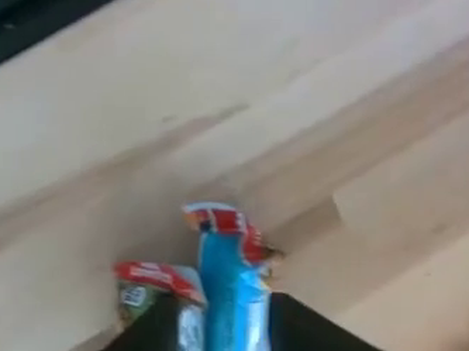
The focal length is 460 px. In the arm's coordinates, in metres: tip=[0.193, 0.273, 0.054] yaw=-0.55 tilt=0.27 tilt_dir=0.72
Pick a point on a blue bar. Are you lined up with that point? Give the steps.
Blue bar: pixel (231, 320)
Going straight down, the gripper lands at: (213, 285)
Error right in the image ≈ 0.006 m
Error up in the image ≈ -0.010 m
Image right, in the arm's axes = (cos(yaw), sin(yaw)) = (cos(-0.55), sin(-0.55)) = (0.853, -0.523)
Image up, in the arm's axes = (-sin(yaw), cos(yaw)) = (0.523, 0.853)
Move = error right × image right + error up × image up = 0.006 × (0.853, -0.523) + (-0.010) × (0.523, 0.853) = (0.000, -0.012) m
Goal = tip + move = (0.193, 0.273) + (0.000, -0.012) = (0.193, 0.261) m
Length of the move = √(0.000² + (-0.012)²) = 0.012 m
Lined up (within 0.02 m)? 0.012 < 0.02, so yes
